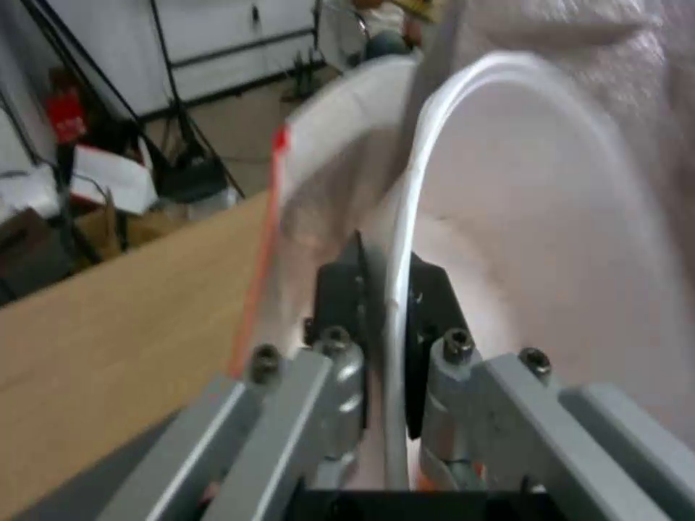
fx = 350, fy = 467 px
- pixel (71, 339) further from lens than pixel (102, 470)
(Y/N)
- Y
- What's the depth to pixel (354, 268)?
- Its depth is about 12.2 cm.
- From where this photo was taken, how far away is pixel (169, 212)?
- It's 174.0 cm away.
- distance from camera to pixel (53, 75)?
- Approximately 203.3 cm.
- I want to know how far pixel (90, 170) is from the camera.
- About 145.1 cm from the camera.
